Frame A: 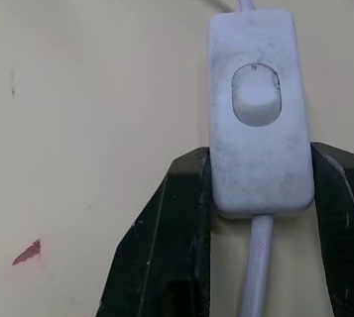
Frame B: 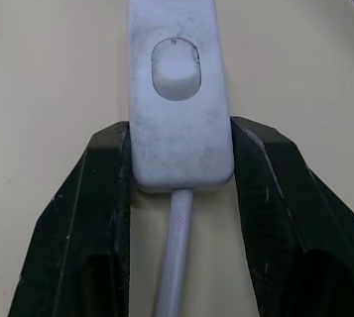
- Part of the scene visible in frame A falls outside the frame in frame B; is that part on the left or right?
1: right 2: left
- 2
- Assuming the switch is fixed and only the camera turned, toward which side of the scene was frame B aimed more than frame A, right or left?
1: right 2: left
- 1
